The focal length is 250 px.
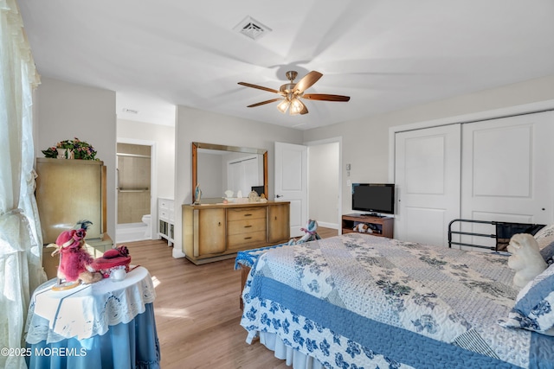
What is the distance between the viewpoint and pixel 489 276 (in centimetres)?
149

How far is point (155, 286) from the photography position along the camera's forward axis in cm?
296

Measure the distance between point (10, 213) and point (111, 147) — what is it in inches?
88.9

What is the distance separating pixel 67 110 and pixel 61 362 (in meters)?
3.08

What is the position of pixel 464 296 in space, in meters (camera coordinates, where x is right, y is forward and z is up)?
(0.91, 1.22, -0.55)

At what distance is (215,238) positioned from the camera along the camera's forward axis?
12.9ft

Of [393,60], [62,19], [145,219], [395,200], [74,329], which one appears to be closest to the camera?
[74,329]

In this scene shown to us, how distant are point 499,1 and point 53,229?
3.97m

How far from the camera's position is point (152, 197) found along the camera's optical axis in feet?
17.1

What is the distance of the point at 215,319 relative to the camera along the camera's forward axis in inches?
89.8

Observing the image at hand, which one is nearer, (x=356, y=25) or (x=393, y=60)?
(x=356, y=25)

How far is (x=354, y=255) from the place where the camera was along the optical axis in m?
1.90

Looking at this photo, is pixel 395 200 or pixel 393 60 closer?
pixel 393 60

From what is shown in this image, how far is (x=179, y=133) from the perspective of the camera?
13.3ft

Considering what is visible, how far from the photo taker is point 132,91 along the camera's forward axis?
341 centimetres

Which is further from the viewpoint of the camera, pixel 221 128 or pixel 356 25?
pixel 221 128

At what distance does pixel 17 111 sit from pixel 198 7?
4.35 feet

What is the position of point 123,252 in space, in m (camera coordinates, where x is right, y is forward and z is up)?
(-0.96, 1.56, -0.43)

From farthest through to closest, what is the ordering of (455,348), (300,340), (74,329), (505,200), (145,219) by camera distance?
1. (145,219)
2. (505,200)
3. (300,340)
4. (74,329)
5. (455,348)

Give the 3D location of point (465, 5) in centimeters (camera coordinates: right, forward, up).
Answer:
(131, 175, 125)

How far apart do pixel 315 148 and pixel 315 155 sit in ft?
0.68

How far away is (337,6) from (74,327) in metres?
2.45

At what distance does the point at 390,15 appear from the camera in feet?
6.02
